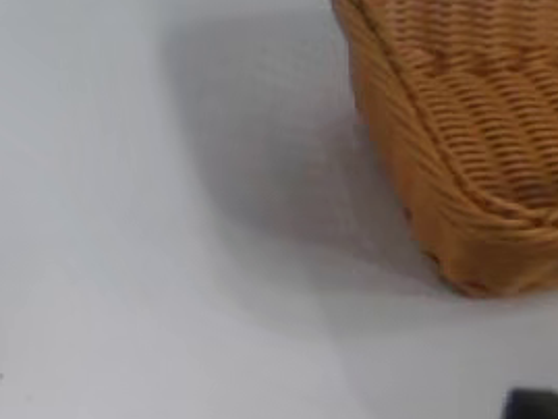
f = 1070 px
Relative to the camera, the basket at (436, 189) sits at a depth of 406 millimetres.
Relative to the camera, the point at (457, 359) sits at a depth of 447 millimetres.
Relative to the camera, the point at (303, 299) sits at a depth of 457 millimetres.
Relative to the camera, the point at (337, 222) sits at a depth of 488 millimetres.
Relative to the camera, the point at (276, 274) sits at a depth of 463 millimetres.
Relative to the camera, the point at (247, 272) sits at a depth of 462 millimetres.
